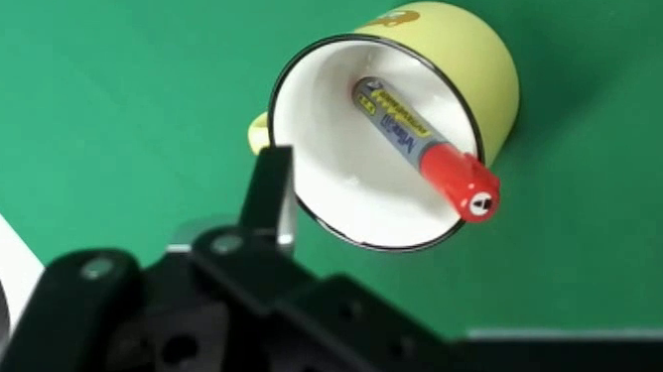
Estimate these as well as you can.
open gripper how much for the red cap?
18 millimeters
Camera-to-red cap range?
271 millimeters
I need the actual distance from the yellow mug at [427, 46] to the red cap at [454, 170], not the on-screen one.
51 millimeters
